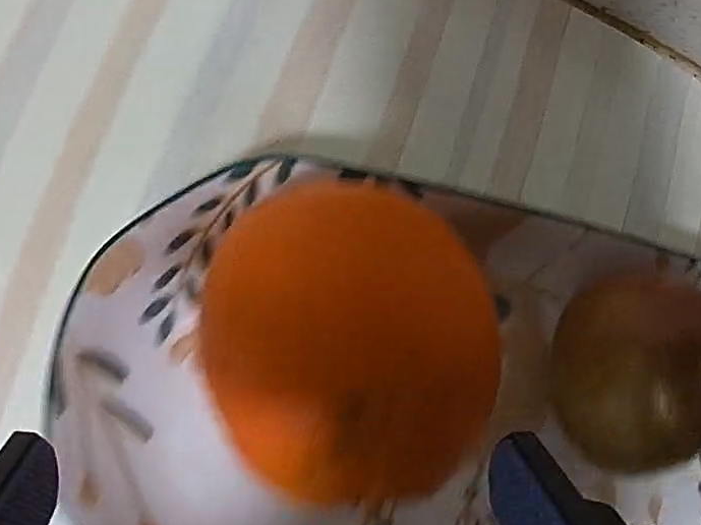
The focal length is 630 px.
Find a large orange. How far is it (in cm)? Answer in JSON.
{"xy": [347, 326], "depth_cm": 12.8}
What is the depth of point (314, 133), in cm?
20.9
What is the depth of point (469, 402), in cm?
13.0
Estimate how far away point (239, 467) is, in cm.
19.5
